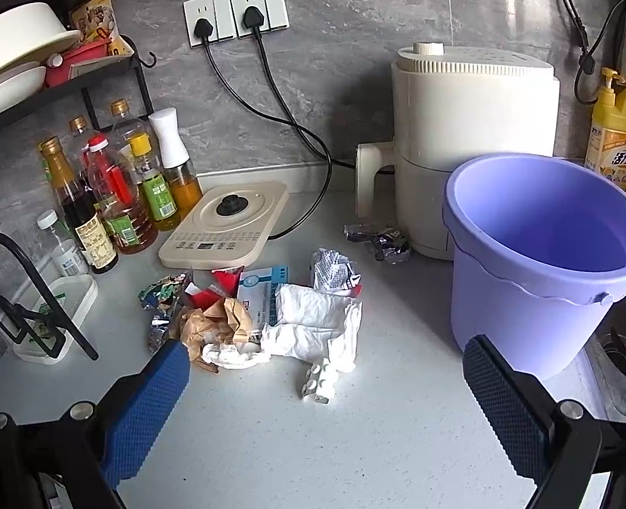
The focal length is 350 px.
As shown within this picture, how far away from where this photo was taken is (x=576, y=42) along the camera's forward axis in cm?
37.9

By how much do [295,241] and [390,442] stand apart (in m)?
0.329

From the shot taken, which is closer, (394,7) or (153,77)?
(394,7)

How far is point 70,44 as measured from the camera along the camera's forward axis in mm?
329

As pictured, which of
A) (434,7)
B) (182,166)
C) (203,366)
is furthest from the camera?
(182,166)

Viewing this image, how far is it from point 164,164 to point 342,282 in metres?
0.403

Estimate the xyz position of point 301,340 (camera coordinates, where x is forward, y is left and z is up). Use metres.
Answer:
(0.343, 0.012, -0.087)

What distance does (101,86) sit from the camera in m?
0.549

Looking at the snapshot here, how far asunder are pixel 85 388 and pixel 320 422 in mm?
300

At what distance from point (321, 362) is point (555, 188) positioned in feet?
0.997

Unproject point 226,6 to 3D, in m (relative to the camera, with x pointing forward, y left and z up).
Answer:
(0.441, 0.145, 0.398)

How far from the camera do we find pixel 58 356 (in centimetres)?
35.3

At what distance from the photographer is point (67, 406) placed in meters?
0.325

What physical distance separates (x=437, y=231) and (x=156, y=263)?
0.435 metres

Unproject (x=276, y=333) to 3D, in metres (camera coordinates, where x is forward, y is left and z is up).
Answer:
(0.351, 0.038, -0.081)

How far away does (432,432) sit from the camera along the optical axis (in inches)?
10.54

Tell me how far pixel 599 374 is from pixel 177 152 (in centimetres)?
69.7

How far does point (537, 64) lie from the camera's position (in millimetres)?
286

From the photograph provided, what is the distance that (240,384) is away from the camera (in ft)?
1.122

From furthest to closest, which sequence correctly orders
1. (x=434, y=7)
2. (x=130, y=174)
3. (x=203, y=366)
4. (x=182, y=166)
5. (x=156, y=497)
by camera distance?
(x=182, y=166) → (x=130, y=174) → (x=434, y=7) → (x=203, y=366) → (x=156, y=497)

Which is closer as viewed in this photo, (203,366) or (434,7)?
(203,366)

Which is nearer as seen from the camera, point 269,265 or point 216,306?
point 216,306

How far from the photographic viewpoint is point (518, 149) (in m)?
0.312
